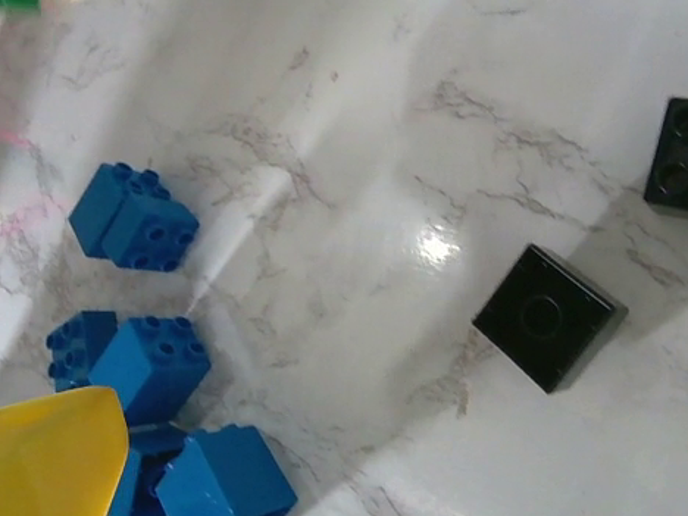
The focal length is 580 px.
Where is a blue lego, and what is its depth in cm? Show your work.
Pixel: (77, 341)
Opposite edges: (54, 386), (94, 311)
Size in the image = sqrt((94 - 54)^2 + (386 - 311)^2) = 85 px
Real size ≈ 4.3 cm
Depth = focal length * real size / size in the image = 580 * 4.3 / 85 = 29.3 cm
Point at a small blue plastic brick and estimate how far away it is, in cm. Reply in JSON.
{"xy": [224, 491], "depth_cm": 21.2}
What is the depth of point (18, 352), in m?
0.367
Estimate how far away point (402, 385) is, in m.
0.215
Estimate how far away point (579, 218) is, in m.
0.191
